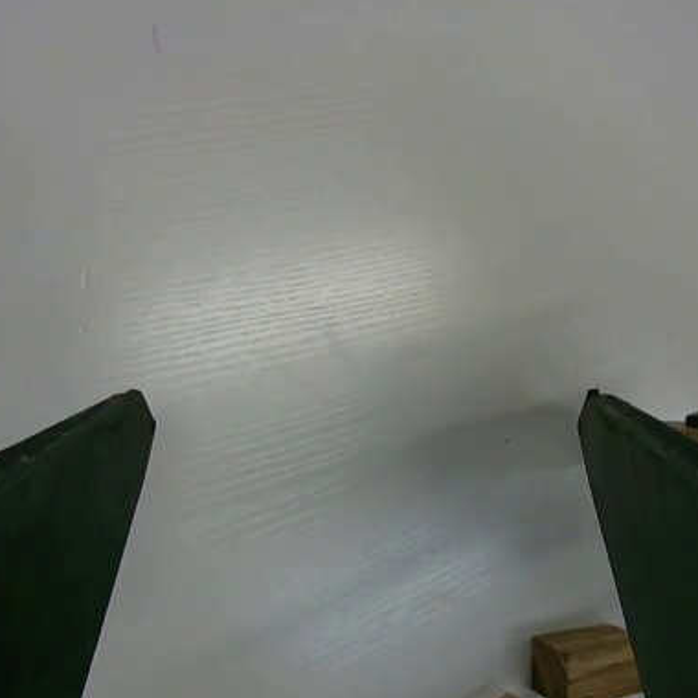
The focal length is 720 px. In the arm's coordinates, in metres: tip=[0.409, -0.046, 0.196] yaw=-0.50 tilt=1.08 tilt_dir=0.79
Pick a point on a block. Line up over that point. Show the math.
Block: pixel (581, 667)
Going straight down, the gripper lands at: (180, 414)
Error right in the image ≈ 0.208 m
Error up in the image ≈ -0.133 m
Image right, in the arm's axes = (cos(yaw), sin(yaw)) = (cos(-0.50), sin(-0.50)) = (0.878, -0.479)
Image up, in the arm's axes = (-sin(yaw), cos(yaw)) = (0.479, 0.878)
Move = error right × image right + error up × image up = 0.208 × (0.878, -0.479) + (-0.133) × (0.479, 0.878) = (0.119, -0.216) m
New position = tip + move = (0.409, -0.046) + (0.119, -0.216) = (0.528, -0.262) m
Length of the move = √(0.119² + (-0.216)²) = 0.247 m
Lined up already (within 0.02 m)? 0.247 ≥ 0.02, so no
